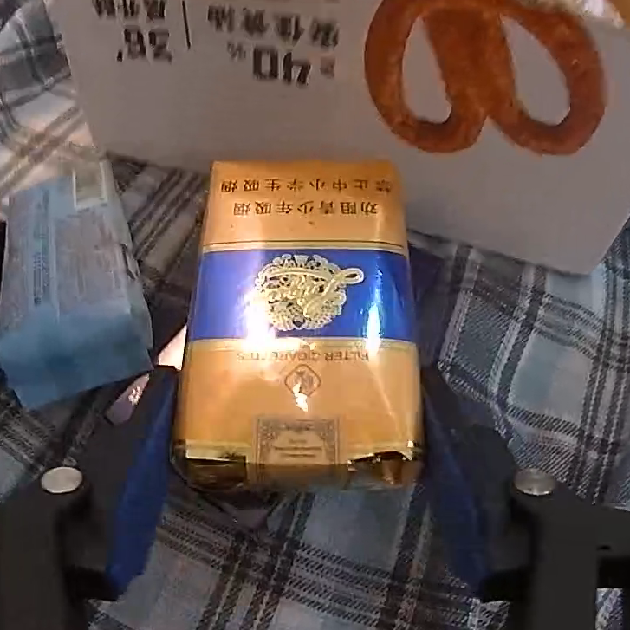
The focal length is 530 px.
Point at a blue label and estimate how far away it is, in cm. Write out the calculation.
Location: (319, 294)
Opposite edges: (195, 292), (412, 294)
Apparent size = √((412 - 195)² + (294 - 292)²) = 217 px
Real size ≈ 4.9 cm
Depth = focal length × real size / apparent size = 530 × 4.9 / 217 = 12.0 cm
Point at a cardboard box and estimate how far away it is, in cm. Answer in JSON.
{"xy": [242, 12], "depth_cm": 14.4}
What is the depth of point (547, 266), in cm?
17.1
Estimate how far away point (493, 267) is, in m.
0.17
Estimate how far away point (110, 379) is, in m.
0.13
